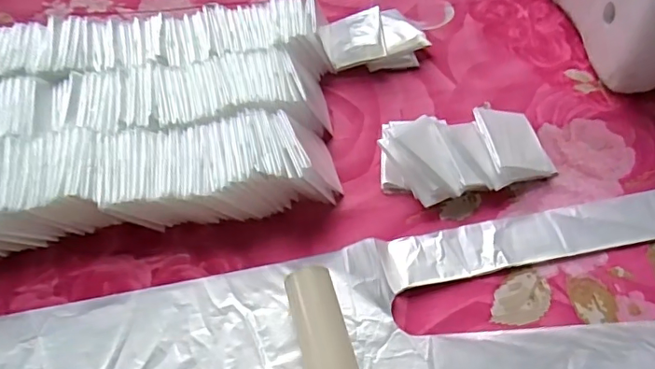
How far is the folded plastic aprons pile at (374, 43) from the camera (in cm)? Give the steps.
Opposite edges: (322, 45), (425, 34)
Actual size ≈ 12.6 cm
Size in the image = √((425 − 322)² + (45 − 34)²) = 104 px
Focal length ≈ 530 px
Depth = focal length × actual size / size in the image = 530 × 12.6 / 104 = 64.2 cm
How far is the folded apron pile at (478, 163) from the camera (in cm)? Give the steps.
Opposite edges: (381, 186), (548, 155)
Actual size ≈ 17.5 cm
Size in the image = √((548 − 381)² + (186 − 155)²) = 170 px
Depth = focal length × actual size / size in the image = 530 × 17.5 / 170 = 54.6 cm
